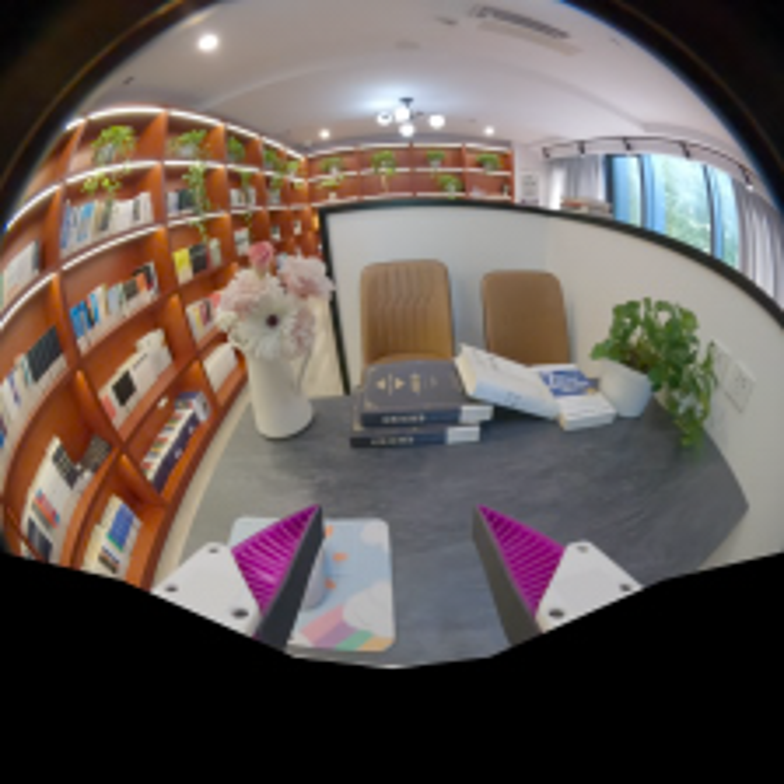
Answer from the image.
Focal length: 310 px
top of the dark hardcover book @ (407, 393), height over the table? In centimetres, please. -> Approx. 7.2 centimeters.
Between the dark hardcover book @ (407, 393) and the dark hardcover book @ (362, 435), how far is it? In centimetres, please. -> Approx. 11.7 centimeters.
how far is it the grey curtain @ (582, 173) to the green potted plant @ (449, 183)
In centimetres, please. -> Approx. 200.0 centimeters.
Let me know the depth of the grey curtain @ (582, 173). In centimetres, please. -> Approx. 256.9 centimeters.
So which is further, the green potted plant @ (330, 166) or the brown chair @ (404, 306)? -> The green potted plant.
